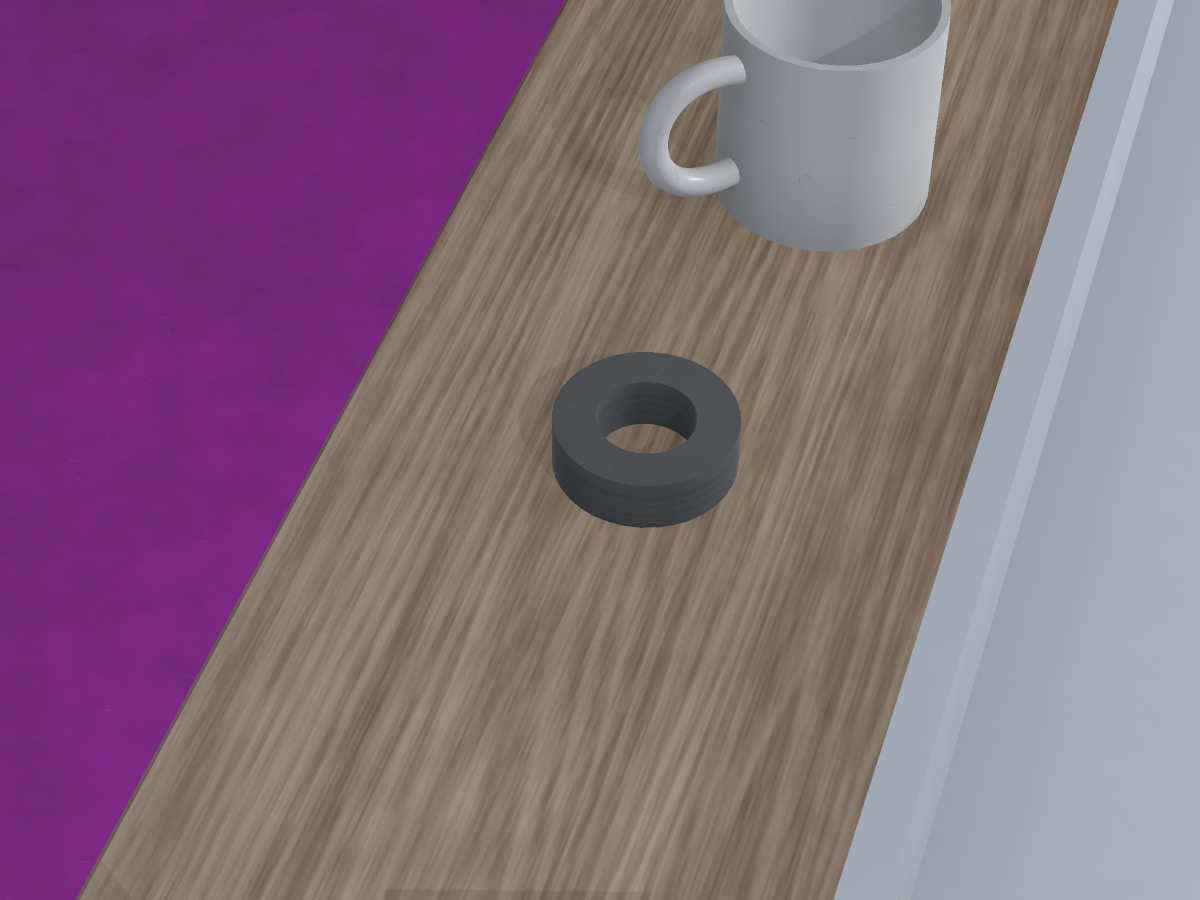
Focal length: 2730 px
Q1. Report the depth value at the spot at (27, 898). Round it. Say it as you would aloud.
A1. Sixty-eight inches.

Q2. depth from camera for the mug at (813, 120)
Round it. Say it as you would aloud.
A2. Thirty-six inches.

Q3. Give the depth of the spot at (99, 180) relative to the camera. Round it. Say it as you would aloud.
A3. Eighty-seven inches.

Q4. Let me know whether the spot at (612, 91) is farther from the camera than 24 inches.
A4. Yes.

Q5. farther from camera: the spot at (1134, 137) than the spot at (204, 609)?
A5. No.

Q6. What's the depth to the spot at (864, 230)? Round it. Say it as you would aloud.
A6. Thirty-seven inches.

